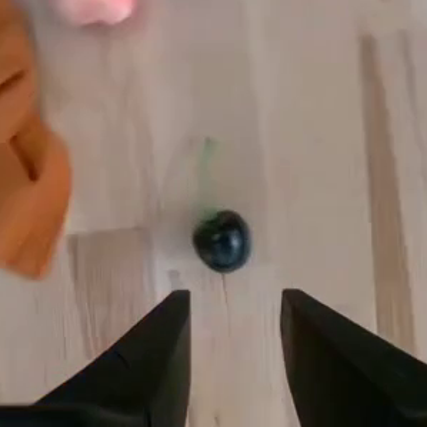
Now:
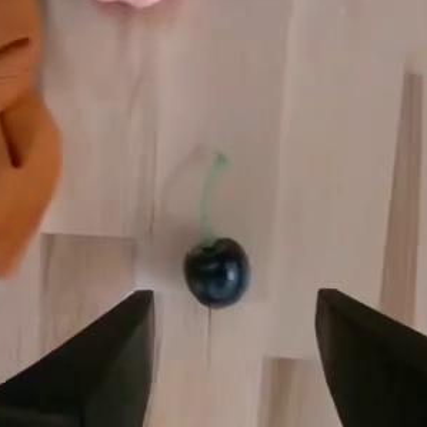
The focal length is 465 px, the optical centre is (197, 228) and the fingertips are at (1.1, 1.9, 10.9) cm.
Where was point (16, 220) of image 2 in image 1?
[42, 228]
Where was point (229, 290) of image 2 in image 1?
[235, 256]
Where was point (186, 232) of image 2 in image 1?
[189, 211]
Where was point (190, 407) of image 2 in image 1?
[222, 365]
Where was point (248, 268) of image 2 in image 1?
[250, 233]
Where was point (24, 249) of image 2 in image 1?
[54, 251]
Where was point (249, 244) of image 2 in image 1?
[247, 214]
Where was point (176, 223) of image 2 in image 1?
[180, 205]
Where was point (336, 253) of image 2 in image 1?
[325, 209]
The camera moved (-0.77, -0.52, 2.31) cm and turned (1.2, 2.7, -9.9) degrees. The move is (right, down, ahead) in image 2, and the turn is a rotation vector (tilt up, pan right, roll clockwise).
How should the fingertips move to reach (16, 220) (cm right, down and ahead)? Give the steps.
Same point in image 1: (42, 228)
Lens distortion: small
With the camera's turn undone = (42, 228) rotated by (-1.2, -2.7, 9.9) degrees = (19, 209)
Parallax in y = 209 - 220 = -11 px
Pixels from centre = 209 - 228 = -19 px
Depth = (focal length * move down - pixels from centre * move ahead) / parallax = (465 * (-0.52) - (-19) * 2.31) / (-11) = (-241.8 - (-43.89)) / (-11) = -197.91 / (-11) = 18.0 cm
Right of the camera = (x - centre x) * depth / focal length = (16 - 197) * 18.0 / 465 = -7.0 cm
Down from the camera = (y - centre y) * depth / focal length = (220 - 228) * 18.0 / 465 = -0.3 cm
From the fingertips = (right, down, depth) - fingertips = (-7.0, -0.3, 18.0) - (1.1, 1.9, 10.9) = (-8.1, -2.2, 7.1) cm
Would the fingertips close on that exact spot? no
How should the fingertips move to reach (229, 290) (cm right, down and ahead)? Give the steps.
Same point in image 1: (235, 256)
Lens distortion: small
With the camera's turn undone = (235, 256) rotated by (-1.2, -2.7, 9.9) degrees = (207, 270)
Parallax in x = 207 - 229 = -22 px
Pixels from centre = 207 - 197 = 10 px
Depth = (focal length * move right - pixels from centre * move ahead) / parallax = (465 * (-0.77) - 10 * 2.31) / (-22) = (-358.05 - 23.1) / (-22) = -381.15 / (-22) = 17.3 cm
Right of the camera = (x - centre x) * depth / focal length = (229 - 197) * 17.3 / 465 = 1.2 cm
Down from the camera = (y - centre y) * depth / focal length = (290 - 228) * 17.3 / 465 = 2.3 cm
From the fingertips = (right, down, depth) - fingertips = (1.2, 2.3, 17.3) - (1.1, 1.9, 10.9) = (0.1, 0.4, 6.4) cm
Would the fingertips close on that exact spot? no
